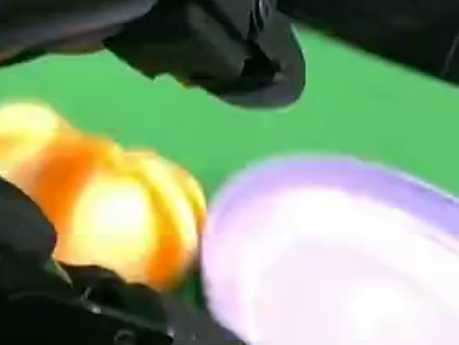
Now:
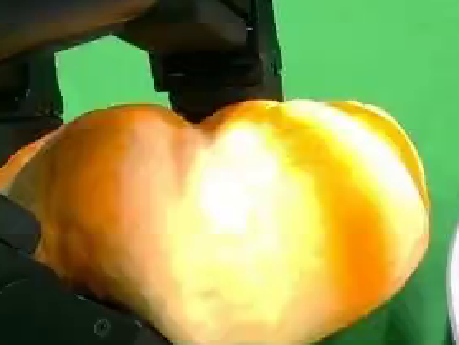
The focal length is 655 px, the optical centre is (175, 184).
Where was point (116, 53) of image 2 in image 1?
out of view
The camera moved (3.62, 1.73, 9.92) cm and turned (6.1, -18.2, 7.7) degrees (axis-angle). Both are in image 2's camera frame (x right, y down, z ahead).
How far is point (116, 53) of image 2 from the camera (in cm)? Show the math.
In image 1: out of view, so can't triangulate
Depth ~ 32.2 cm
